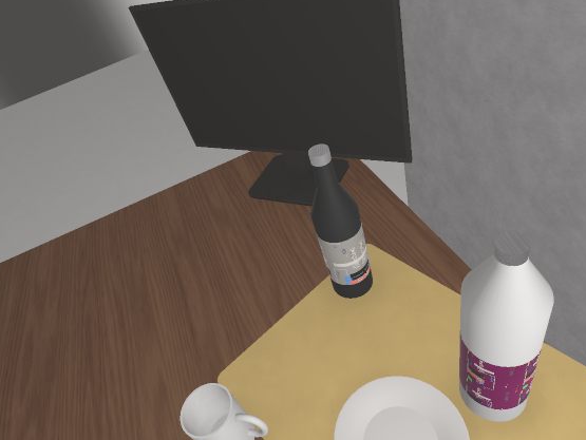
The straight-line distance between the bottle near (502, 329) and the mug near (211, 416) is 45.0 cm.
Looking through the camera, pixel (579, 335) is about 98.5 cm away.
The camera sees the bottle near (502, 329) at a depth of 42.6 cm.
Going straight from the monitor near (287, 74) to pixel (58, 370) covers 73.2 cm.
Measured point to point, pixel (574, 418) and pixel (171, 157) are 248.1 cm apart.
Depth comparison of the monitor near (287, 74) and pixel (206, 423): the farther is the monitor near (287, 74).
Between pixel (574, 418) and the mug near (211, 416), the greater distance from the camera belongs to the mug near (211, 416).
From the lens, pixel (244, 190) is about 110.2 cm away.
